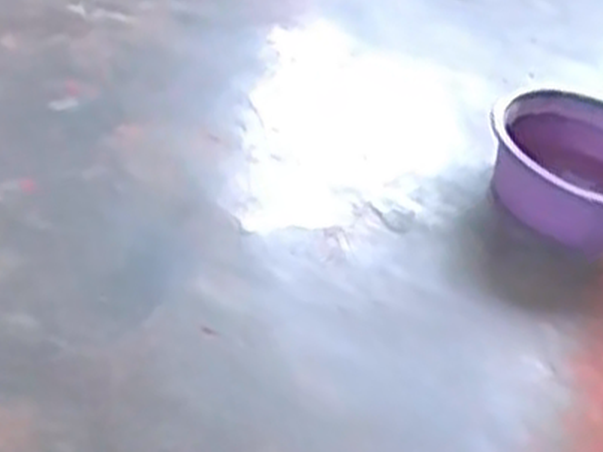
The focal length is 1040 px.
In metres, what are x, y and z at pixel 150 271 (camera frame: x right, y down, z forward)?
(-0.179, 0.054, 1.228)

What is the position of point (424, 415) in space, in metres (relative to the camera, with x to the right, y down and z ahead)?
(0.137, 0.212, 1.161)

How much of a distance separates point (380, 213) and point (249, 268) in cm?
24.1

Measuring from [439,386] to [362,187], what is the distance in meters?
0.335

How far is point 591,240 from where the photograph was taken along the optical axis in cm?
147.5

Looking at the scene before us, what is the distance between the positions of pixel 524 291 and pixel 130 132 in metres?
0.582

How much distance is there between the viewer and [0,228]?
4.116ft

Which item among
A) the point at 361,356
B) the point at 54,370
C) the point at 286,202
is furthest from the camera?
the point at 286,202

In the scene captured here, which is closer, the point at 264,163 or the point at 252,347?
the point at 252,347

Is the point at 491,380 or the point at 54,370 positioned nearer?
the point at 54,370

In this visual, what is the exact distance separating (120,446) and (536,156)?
779mm

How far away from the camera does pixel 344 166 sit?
1.444 metres

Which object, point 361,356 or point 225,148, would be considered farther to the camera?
point 225,148

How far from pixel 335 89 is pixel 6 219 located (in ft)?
1.782

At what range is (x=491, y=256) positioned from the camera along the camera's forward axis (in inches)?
56.68

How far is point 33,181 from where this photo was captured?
136.0cm

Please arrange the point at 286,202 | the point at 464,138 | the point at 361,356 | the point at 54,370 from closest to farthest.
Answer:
the point at 54,370 → the point at 361,356 → the point at 286,202 → the point at 464,138

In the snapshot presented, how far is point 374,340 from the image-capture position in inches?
49.10

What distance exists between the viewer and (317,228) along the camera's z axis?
4.479ft

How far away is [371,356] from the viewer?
4.002 ft

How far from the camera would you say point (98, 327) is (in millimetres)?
1158

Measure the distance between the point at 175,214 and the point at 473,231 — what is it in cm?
43.0

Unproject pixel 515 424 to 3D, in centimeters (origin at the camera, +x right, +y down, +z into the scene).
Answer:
(24.6, 22.8, 119.8)
